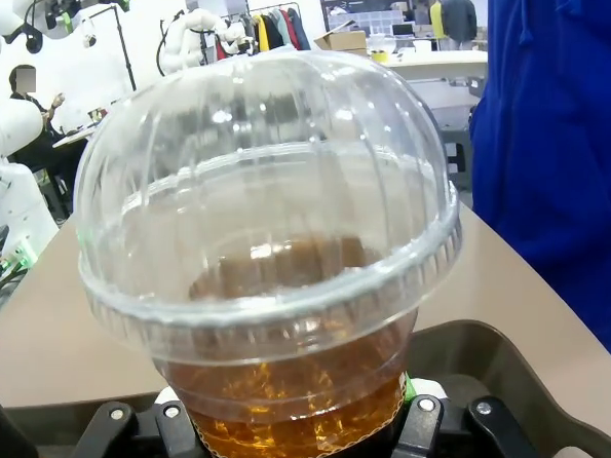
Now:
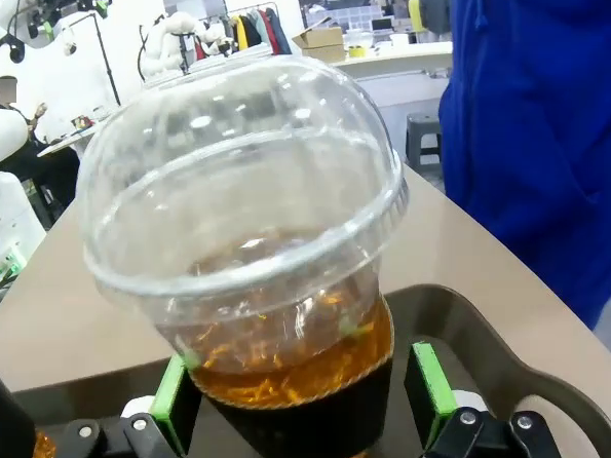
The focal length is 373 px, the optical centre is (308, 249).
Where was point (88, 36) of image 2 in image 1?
[108, 29]
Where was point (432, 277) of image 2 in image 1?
[468, 308]
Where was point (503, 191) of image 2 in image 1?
[537, 215]
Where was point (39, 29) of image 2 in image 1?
[57, 19]
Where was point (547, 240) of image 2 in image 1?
[578, 268]
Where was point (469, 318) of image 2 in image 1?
[511, 360]
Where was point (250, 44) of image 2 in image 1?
[271, 45]
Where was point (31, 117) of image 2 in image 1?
[48, 107]
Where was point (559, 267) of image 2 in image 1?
[587, 295]
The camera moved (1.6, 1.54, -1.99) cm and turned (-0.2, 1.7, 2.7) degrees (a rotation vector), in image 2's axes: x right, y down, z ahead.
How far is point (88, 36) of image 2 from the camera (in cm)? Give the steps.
Same point in image 1: (108, 29)
Lens distortion: too large to triangulate
Depth ≈ 200.9 cm
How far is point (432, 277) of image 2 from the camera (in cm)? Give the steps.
Same point in image 1: (468, 308)
Lens distortion: too large to triangulate
Depth ≈ 28.4 cm
